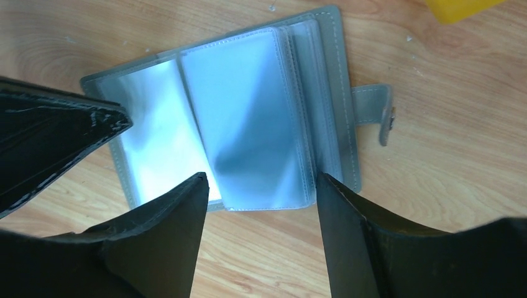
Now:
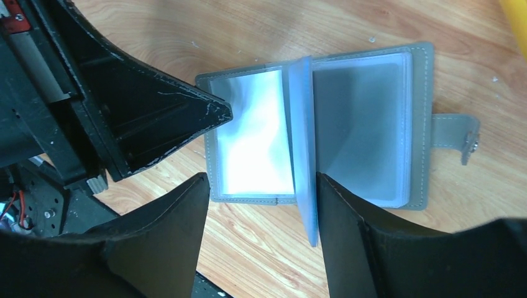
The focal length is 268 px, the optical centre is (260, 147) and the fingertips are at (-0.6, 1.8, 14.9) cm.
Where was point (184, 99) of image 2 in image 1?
[52, 112]
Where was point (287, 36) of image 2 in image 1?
[176, 17]
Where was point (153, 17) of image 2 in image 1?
[7, 10]
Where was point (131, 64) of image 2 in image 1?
out of view
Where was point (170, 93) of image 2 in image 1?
[28, 108]
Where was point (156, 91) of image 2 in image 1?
[3, 110]
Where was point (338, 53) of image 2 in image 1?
[237, 29]
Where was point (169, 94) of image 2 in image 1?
[27, 109]
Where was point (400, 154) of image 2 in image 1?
[324, 136]
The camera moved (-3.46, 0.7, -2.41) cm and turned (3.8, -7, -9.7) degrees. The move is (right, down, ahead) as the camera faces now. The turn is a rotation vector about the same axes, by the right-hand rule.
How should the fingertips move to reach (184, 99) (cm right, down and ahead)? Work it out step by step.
In image 1: (52, 112)
Lens distortion: small
With the camera's turn undone = (52, 112) rotated by (-3.8, 7, 9.7) degrees = (108, 103)
Disparity in x = 108 - 184 = -76 px
Pixels from centre = 108 - 260 = -152 px
Depth = (focal length * move right - pixels from centre * move ahead) / disparity = (268 * (-3.46) - (-152) * (-2.41)) / (-76) = (-927.28 - 366.32) / (-76) = -1293.6 / (-76) = 17.0 cm
Right of the camera = (x - centre x) * depth / focal length = (184 - 260) * 17.0 / 268 = -4.8 cm
Down from the camera = (y - centre y) * depth / focal length = (99 - 147) * 17.0 / 268 = -3.0 cm
From the fingertips = (right, down, depth) - fingertips = (-4.8, -3.0, 17.0) - (-0.6, 1.8, 14.9) = (-4.2, -4.8, 2.1) cm
Is that point where the fingertips would close? no
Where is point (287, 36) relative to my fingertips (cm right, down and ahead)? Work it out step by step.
In image 1: (176, 17)
Lens distortion: small
With the camera's turn undone = (176, 17) rotated by (-3.8, 7, 9.7) degrees = (233, 32)
Disparity in x = 233 - 287 = -54 px
Pixels from centre = 233 - 260 = -27 px
Depth = (focal length * move right - pixels from centre * move ahead) / disparity = (268 * (-3.46) - (-27) * (-2.41)) / (-54) = (-927.28 - 65.07) / (-54) = -992.35 / (-54) = 18.4 cm
Right of the camera = (x - centre x) * depth / focal length = (287 - 260) * 18.4 / 268 = 1.9 cm
Down from the camera = (y - centre y) * depth / focal length = (36 - 147) * 18.4 / 268 = -7.6 cm
From the fingertips = (right, down, depth) - fingertips = (1.9, -7.6, 18.4) - (-0.6, 1.8, 14.9) = (2.5, -9.4, 3.5) cm
Is that point where the fingertips would close? no
